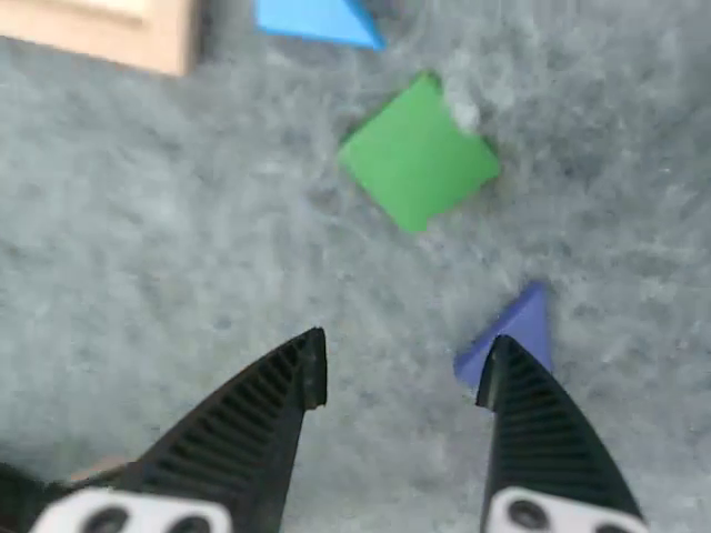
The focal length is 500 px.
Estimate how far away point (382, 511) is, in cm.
23.8
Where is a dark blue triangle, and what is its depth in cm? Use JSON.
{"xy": [522, 321], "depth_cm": 16.9}
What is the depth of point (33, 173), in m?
0.165
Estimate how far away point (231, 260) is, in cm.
17.5
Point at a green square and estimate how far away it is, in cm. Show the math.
Location: (411, 156)
Endpoints: (381, 111), (454, 205)
Size in pixels = √((454 − 381)² + (205 − 111)²) = 119 px
Real size ≈ 3.5 cm
Distance from the camera = focal length × real size ÷ size in pixels = 500 × 3.5 ÷ 119 = 14.7 cm
